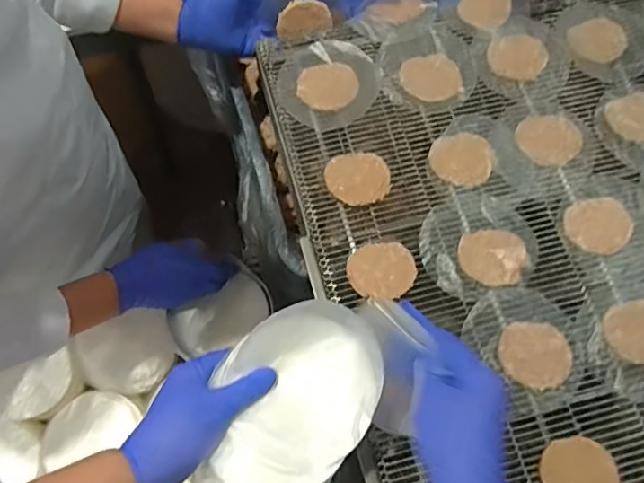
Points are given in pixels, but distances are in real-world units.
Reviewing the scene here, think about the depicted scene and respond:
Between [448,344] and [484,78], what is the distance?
1.265 feet

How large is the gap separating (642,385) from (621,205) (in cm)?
19.6

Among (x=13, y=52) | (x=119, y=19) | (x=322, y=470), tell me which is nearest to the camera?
(x=322, y=470)

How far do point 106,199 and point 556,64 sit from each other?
60.2cm

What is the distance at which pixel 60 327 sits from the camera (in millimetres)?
579

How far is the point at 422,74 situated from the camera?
2.185ft

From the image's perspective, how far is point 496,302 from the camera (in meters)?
0.584

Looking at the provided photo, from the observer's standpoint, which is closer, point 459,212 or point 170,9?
point 459,212

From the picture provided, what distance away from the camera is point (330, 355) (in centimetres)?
45.3

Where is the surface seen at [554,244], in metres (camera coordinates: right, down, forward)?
(0.255, 0.003, 0.613)

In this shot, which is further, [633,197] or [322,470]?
[633,197]

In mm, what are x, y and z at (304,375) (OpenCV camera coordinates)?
(-14, 111, 449)

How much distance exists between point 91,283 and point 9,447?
11.28 inches

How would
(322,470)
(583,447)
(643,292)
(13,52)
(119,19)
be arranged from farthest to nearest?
1. (119,19)
2. (643,292)
3. (583,447)
4. (13,52)
5. (322,470)

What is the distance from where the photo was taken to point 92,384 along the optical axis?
0.730 m

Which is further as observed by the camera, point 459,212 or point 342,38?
point 342,38

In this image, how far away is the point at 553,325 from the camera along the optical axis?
0.580 meters

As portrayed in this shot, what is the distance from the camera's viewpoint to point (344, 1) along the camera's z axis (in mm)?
715

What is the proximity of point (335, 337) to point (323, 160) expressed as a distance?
241 millimetres

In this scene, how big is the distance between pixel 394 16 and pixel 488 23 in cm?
11.6

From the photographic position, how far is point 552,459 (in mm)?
538

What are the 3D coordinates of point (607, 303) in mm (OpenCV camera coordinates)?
(302, 66, 595)

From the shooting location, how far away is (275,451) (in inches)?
16.55
